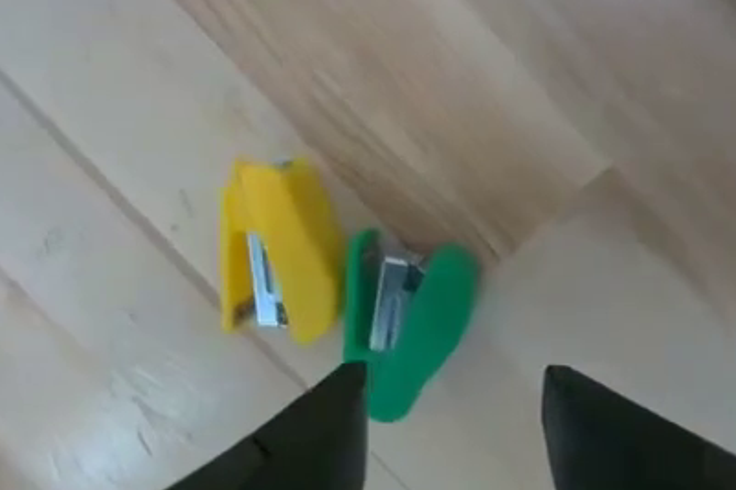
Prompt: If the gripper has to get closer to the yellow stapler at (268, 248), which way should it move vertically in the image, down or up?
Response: up

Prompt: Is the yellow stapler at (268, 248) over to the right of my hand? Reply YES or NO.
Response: NO

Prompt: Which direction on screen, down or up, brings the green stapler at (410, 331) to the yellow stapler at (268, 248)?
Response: up

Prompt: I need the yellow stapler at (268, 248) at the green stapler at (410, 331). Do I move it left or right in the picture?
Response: right

